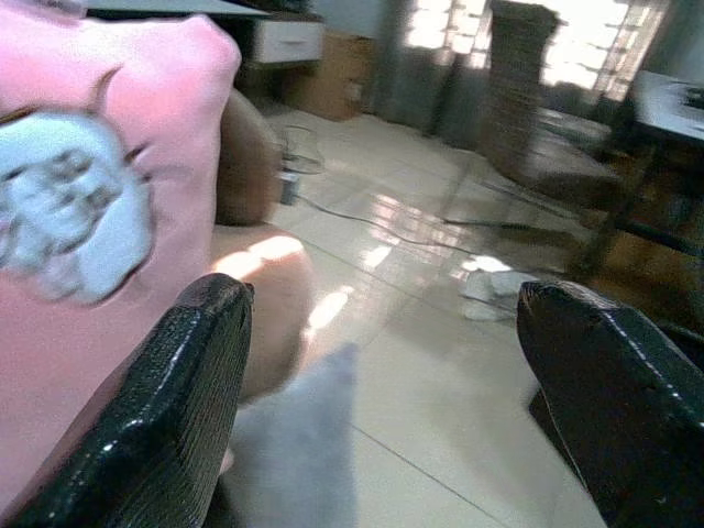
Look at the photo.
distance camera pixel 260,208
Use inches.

35.3

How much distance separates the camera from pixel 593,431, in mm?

77

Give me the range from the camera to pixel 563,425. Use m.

0.087

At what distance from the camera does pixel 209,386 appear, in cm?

7.1

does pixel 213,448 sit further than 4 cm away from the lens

Yes.

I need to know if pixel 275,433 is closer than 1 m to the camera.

Yes.

